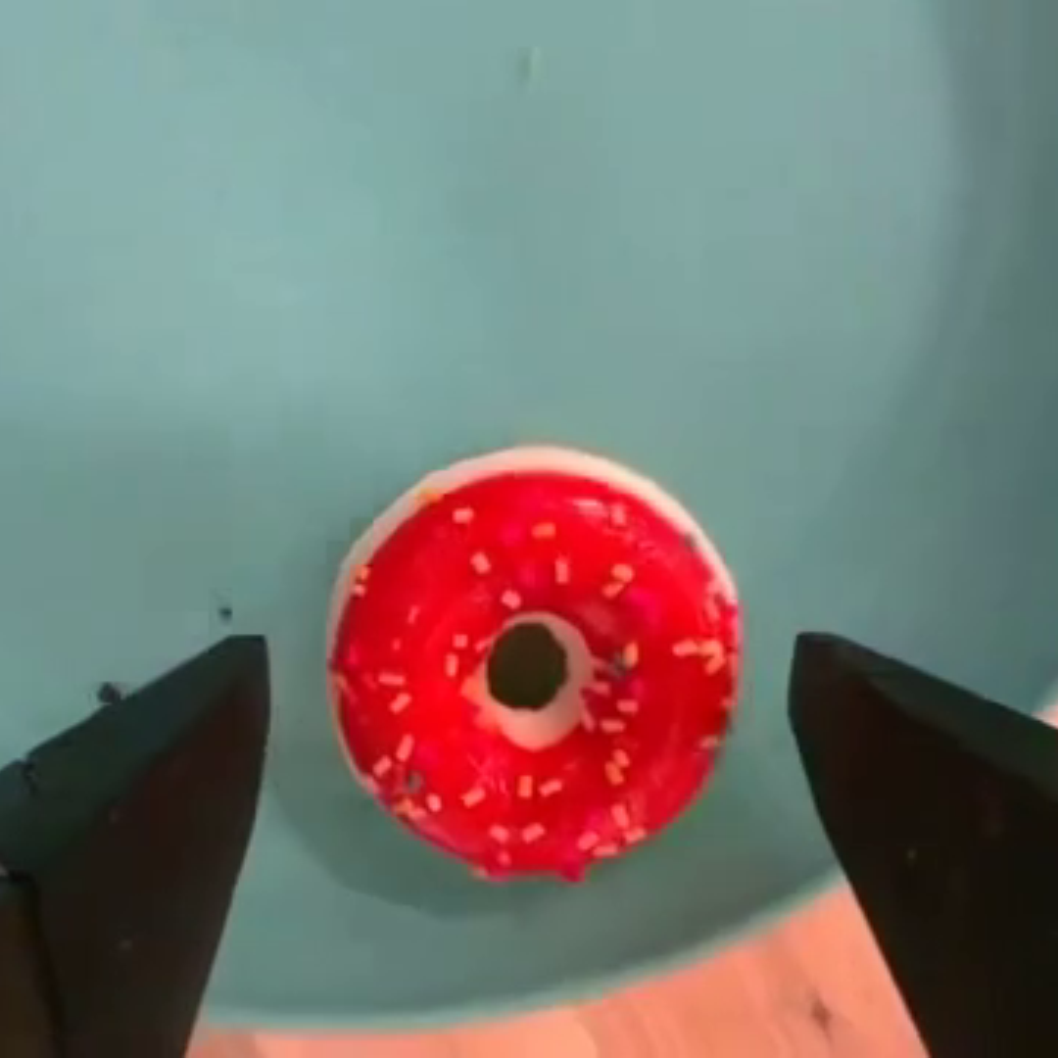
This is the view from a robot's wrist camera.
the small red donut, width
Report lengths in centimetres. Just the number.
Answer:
4.5
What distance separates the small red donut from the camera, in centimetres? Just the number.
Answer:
11.1
